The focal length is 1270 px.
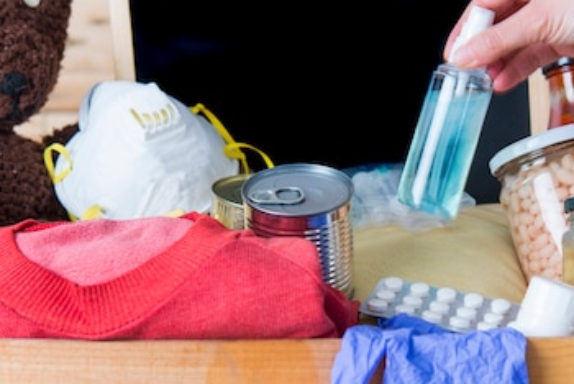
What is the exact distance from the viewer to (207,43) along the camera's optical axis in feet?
3.98

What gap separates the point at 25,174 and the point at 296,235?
315 millimetres

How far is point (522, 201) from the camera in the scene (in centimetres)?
104

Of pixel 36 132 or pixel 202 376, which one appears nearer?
pixel 202 376

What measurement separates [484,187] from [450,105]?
0.24 metres

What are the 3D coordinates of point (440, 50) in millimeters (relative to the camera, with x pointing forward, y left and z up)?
(1216, -147, 136)

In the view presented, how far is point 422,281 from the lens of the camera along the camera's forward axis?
1.02 metres

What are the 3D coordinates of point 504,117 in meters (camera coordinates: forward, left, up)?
(1.22, -0.21, 0.07)

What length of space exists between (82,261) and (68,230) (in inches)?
1.8

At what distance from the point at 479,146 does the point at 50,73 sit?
1.36 ft

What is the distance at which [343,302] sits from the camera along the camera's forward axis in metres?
0.88

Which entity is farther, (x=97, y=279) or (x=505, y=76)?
(x=505, y=76)

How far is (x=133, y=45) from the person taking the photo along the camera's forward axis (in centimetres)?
121

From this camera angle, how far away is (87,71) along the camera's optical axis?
5.26ft

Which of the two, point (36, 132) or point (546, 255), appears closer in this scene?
point (546, 255)

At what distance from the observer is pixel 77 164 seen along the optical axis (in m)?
1.10

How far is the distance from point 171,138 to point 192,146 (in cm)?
2

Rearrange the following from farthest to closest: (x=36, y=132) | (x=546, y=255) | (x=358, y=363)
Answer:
(x=36, y=132) > (x=546, y=255) > (x=358, y=363)

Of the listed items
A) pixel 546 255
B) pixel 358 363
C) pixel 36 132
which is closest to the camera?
pixel 358 363

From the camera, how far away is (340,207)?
93 cm

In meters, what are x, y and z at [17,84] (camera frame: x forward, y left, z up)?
(1.06, 0.23, 0.09)

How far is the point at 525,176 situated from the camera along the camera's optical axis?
3.36 ft

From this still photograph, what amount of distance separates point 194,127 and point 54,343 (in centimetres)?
32
